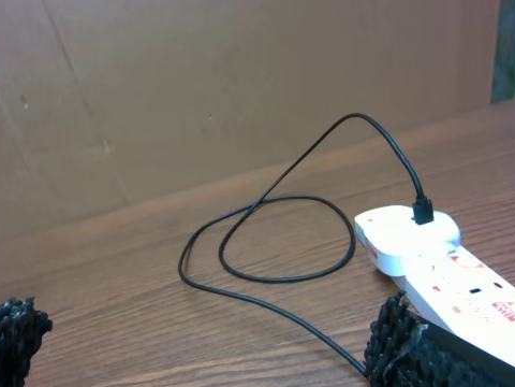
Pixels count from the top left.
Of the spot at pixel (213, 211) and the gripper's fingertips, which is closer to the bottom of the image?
The gripper's fingertips

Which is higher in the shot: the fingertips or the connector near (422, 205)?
The connector near (422, 205)

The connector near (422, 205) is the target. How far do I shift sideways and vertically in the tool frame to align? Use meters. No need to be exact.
Right: 0.18 m; down: 0.06 m

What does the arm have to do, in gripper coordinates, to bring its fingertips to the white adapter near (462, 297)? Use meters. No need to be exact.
Right: 0.19 m; down: 0.10 m; forward: 0.13 m

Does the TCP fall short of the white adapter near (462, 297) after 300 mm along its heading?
No

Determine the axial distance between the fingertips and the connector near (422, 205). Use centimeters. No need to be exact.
19 cm

